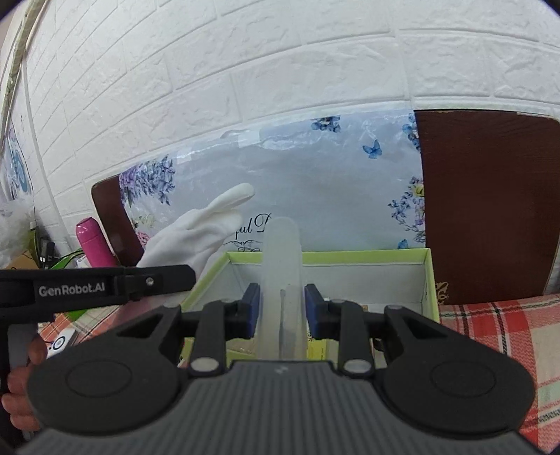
Operator: Determine whether pixel (139, 251) is located at a distance greater than 0.88 m from the camera. Return a boolean.
Robot: False
Operator: How long would a straight line from pixel (368, 306) to pixel (341, 25) be (m)? Reply in plain English.
Robot: About 0.345 m apart.
Operator: dist pixel (271, 240) to pixel (139, 251) (m)? Reply in plain English.
Robot: Roughly 0.428 m.
Operator: What depth would a depth sensor at the camera report for pixel (76, 315) (m)? Reply in plain English.
Robot: Roughly 0.443 m from the viewpoint.
